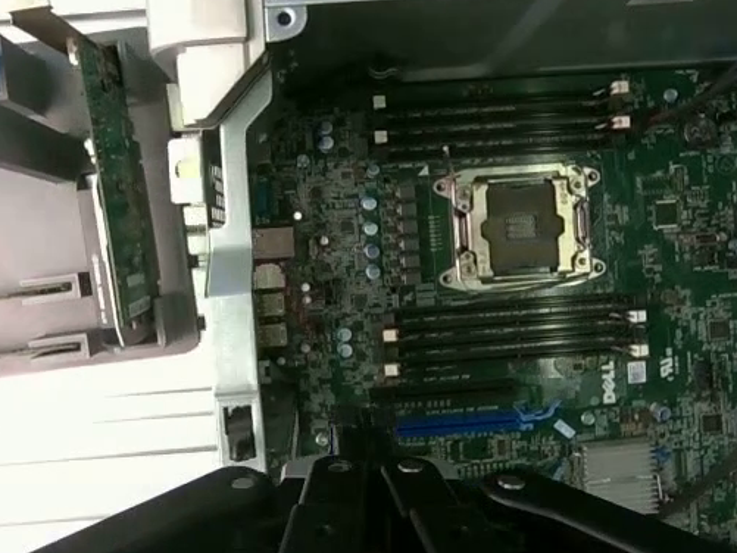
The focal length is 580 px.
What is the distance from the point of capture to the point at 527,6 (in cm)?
24.5

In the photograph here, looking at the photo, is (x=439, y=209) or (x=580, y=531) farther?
(x=439, y=209)

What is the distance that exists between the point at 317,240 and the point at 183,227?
8.7 centimetres

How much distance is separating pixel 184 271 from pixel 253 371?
0.579 feet

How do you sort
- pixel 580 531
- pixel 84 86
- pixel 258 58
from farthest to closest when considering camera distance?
pixel 84 86 → pixel 258 58 → pixel 580 531

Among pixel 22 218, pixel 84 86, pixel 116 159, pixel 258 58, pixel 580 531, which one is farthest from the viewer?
pixel 22 218

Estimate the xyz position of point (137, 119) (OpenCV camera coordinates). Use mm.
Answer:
(-143, -97, 345)

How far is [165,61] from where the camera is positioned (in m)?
0.210

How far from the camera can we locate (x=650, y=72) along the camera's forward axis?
14.35 inches

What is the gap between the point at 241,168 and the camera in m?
0.214

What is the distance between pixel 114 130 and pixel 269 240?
0.102 metres

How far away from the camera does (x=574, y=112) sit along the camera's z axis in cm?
35.7

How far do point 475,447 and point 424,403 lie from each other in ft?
0.141

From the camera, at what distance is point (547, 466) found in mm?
373

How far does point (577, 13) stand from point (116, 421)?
348 millimetres

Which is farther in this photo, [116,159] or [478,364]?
[478,364]

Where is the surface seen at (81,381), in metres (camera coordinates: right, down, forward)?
(-0.184, 0.068, 0.360)

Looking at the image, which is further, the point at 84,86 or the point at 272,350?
the point at 272,350

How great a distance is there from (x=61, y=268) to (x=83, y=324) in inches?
1.47

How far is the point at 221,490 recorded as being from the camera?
99mm

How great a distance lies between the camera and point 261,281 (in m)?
0.324

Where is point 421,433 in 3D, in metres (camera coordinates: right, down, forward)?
(0.032, 0.096, 0.362)

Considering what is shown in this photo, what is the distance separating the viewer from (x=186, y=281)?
1.175ft
